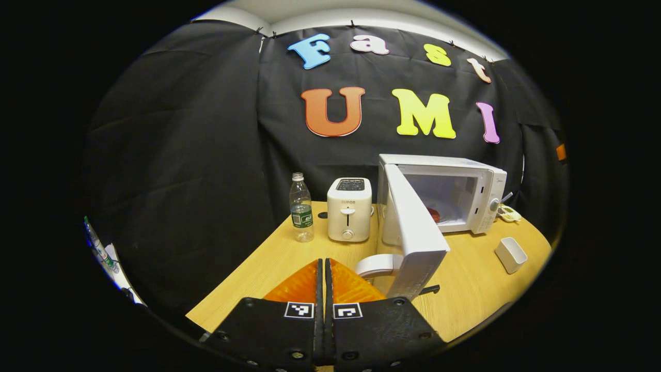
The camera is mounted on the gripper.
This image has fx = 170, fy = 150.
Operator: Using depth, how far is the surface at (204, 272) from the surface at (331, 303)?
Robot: approx. 83.8 centimeters
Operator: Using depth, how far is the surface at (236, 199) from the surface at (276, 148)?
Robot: approx. 34.1 centimeters
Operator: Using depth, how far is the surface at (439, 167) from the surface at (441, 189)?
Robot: approx. 23.8 centimeters
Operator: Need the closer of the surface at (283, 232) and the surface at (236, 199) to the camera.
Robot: the surface at (283, 232)
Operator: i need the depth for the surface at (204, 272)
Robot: approx. 51.7 centimeters
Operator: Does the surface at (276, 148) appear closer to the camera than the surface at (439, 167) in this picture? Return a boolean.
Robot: false
